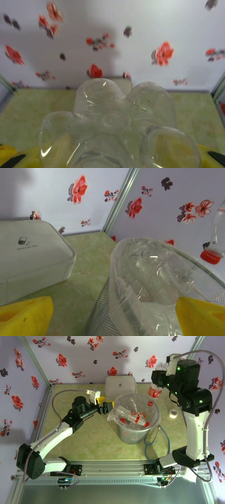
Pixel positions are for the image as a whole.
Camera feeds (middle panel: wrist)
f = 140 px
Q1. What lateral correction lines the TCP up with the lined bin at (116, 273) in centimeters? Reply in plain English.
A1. Should be 0.2 centimeters right.

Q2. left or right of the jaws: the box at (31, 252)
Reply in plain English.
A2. Left, as far as I can tell.

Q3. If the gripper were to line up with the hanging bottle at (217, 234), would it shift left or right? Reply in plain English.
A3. Right.

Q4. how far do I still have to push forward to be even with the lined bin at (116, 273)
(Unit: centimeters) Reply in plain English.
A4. The lined bin at (116, 273) is 5.4 centimeters ahead.

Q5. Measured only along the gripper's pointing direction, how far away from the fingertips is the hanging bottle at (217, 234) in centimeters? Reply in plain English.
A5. The hanging bottle at (217, 234) is 14.5 centimeters ahead.

